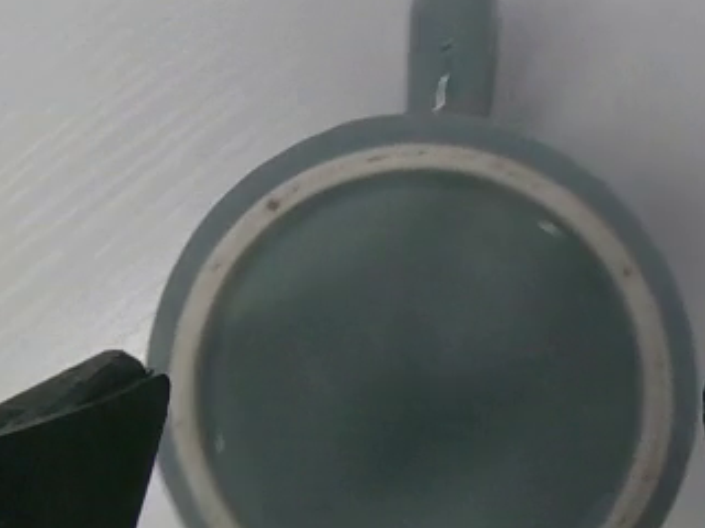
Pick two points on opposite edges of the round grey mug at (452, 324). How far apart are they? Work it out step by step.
Physical span ≈ 9.8 cm
Opposite edges: (174, 498), (629, 214)
Span in pixels = sqrt((629 - 174)^2 + (498 - 214)^2) = 536 px
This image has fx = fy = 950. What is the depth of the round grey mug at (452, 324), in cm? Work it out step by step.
Distance from the camera = focal length * physical span / span in pixels = 950 * 9.8 / 536 = 17.4 cm
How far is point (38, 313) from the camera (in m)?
0.259
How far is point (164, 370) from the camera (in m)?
0.175
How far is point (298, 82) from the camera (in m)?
0.259
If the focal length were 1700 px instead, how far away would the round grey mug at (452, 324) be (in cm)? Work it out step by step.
Distance from the camera = focal length * physical span / span in pixels = 1700 * 9.8 / 536 = 31.1 cm
